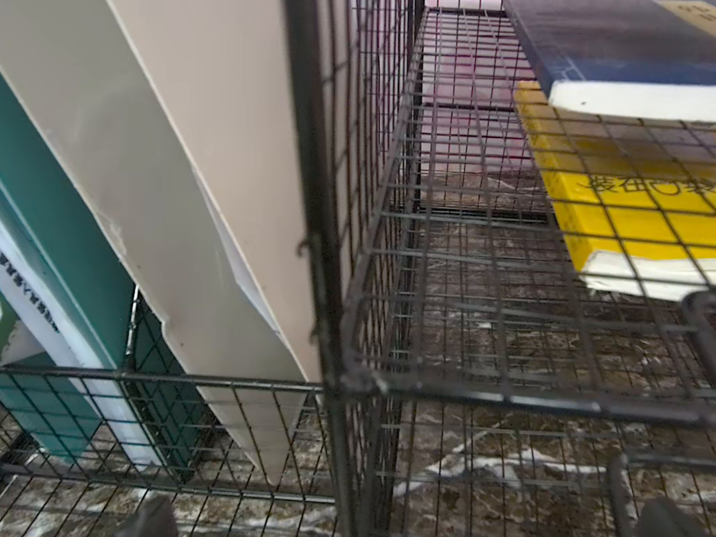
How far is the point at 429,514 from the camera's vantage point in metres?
0.204

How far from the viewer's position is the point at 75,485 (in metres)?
0.231

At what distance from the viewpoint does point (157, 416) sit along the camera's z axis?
0.661 feet

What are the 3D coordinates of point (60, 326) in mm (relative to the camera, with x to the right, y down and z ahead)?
(-101, 18, 173)

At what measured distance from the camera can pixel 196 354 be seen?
6.95 inches

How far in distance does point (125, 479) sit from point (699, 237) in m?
0.260

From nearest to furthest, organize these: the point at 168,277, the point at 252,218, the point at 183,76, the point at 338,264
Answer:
the point at 338,264 < the point at 183,76 < the point at 252,218 < the point at 168,277

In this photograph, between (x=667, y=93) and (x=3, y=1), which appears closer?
(x=3, y=1)

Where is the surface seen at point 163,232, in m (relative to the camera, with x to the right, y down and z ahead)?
(-0.062, -0.011, 0.158)

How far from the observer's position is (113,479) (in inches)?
9.07

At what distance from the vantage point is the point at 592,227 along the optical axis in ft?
0.529

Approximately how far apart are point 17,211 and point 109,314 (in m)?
0.044

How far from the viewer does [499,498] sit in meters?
0.207

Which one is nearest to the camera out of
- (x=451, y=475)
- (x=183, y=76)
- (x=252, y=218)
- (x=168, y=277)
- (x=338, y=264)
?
(x=338, y=264)

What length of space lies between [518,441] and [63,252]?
0.204 meters

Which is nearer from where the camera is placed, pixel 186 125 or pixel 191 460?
pixel 186 125

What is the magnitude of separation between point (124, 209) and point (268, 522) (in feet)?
0.453

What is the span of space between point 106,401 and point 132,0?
145 millimetres

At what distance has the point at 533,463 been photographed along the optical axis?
218mm

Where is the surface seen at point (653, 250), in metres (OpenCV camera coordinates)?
(0.101, -0.006, 0.149)

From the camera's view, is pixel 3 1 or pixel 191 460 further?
pixel 191 460

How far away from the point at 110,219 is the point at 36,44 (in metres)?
0.044

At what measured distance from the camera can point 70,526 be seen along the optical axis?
0.217 metres
